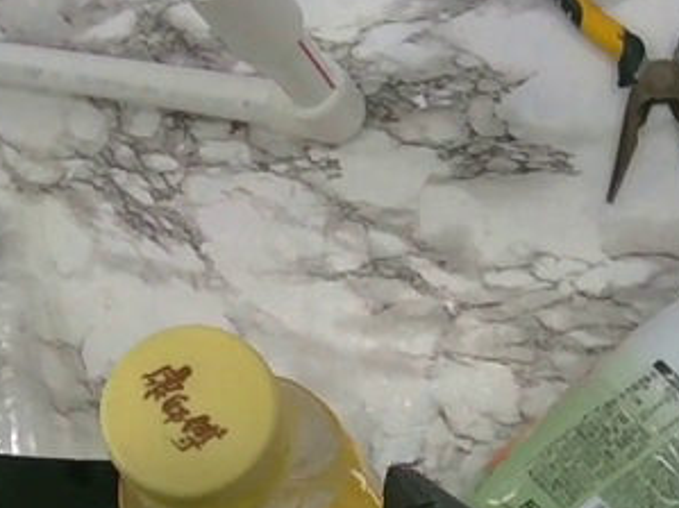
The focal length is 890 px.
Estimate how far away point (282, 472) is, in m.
0.154
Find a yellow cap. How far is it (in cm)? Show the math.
Position in the image: (194, 436)
Endpoints: (103, 425), (280, 425)
Size in the image = 280 - 103 = 177 px
Real size ≈ 2.9 cm
Distance from the camera = focal length * real size / size in the image = 890 * 2.9 / 177 = 14.6 cm
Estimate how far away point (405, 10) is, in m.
0.487
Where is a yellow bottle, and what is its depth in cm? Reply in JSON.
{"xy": [250, 495], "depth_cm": 14.8}
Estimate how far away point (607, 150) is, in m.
0.432
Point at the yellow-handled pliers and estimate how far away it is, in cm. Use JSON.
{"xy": [659, 80], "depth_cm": 41.4}
